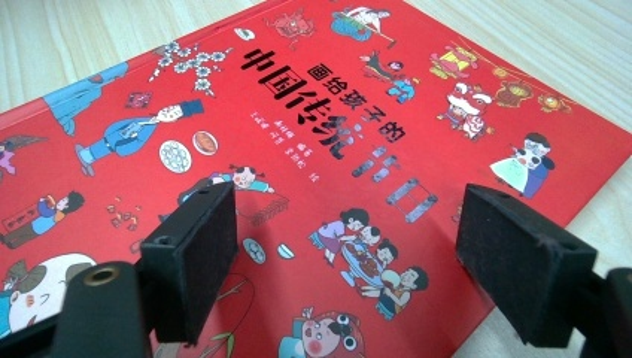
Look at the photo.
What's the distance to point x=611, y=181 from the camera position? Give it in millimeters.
126
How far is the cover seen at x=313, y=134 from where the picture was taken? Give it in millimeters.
132
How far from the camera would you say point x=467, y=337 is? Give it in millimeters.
94
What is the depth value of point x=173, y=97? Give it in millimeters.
142
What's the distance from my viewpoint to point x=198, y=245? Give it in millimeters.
68
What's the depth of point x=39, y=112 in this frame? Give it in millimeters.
137
